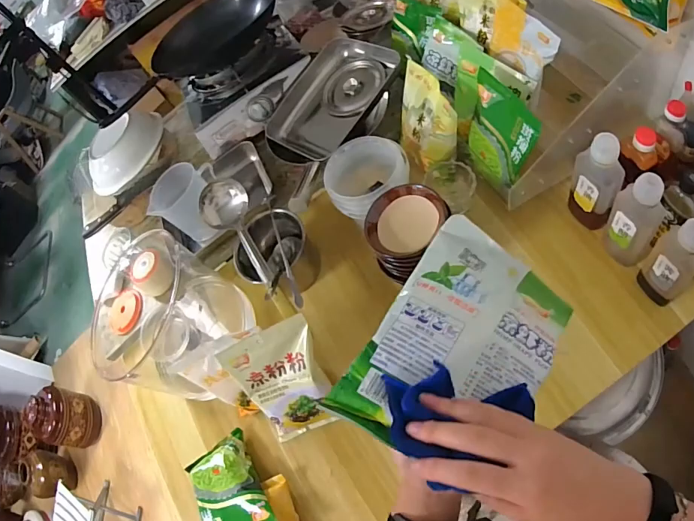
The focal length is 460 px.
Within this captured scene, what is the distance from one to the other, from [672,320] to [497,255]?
0.432 meters

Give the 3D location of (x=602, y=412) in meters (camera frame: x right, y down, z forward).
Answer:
(0.608, 0.359, 0.943)

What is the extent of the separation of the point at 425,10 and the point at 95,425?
6.941 feet

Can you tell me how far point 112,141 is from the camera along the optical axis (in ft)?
3.295

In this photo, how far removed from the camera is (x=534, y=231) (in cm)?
74.4

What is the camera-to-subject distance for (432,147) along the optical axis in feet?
2.564

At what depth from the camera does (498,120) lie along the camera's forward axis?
0.665m

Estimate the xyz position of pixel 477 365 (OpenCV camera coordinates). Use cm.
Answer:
(9.9, 8.0, 33.5)

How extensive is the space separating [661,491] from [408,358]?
215 millimetres

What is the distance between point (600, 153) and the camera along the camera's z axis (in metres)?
0.559

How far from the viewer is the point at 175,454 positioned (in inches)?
31.48

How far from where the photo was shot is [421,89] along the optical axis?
2.493ft

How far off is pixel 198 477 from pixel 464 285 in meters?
0.616

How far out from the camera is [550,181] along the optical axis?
735 millimetres

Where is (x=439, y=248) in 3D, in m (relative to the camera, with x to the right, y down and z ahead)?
(0.080, -0.010, 0.399)

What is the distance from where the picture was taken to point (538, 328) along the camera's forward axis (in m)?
0.356
